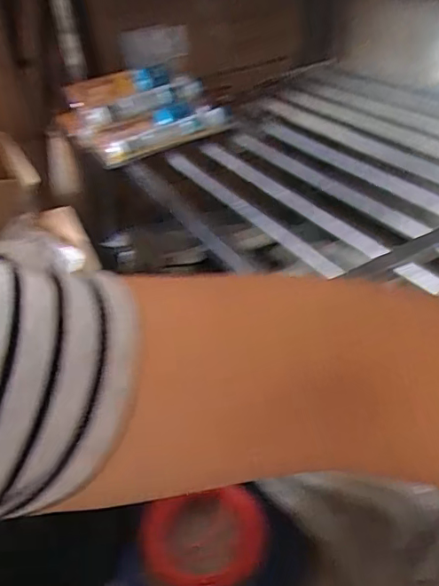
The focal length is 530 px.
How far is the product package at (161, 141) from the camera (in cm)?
93.0
